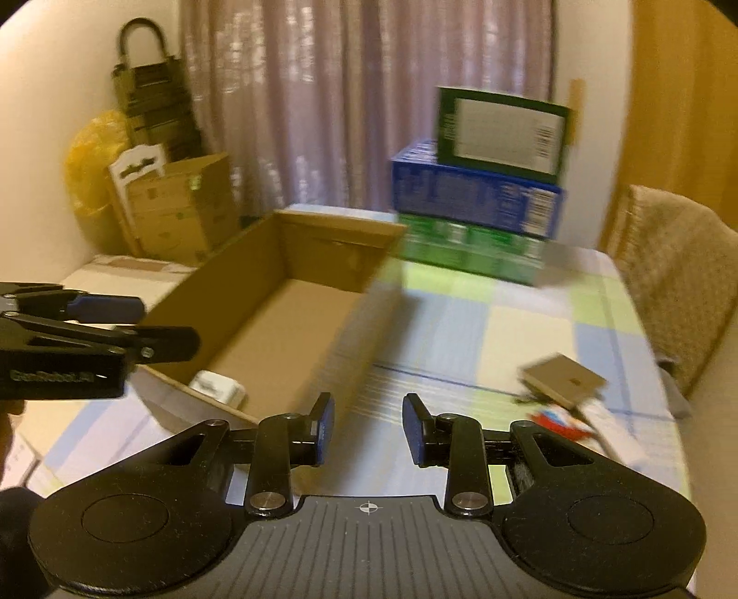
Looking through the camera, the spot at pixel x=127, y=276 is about 45.3 in away.
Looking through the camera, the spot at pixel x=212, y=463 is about 2.7 in away.
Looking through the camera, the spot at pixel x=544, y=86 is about 40.6 in away.
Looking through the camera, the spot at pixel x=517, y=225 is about 19.8 in away.
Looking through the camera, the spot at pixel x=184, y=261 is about 48.5 in away.
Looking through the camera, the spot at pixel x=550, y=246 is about 26.7 in away.
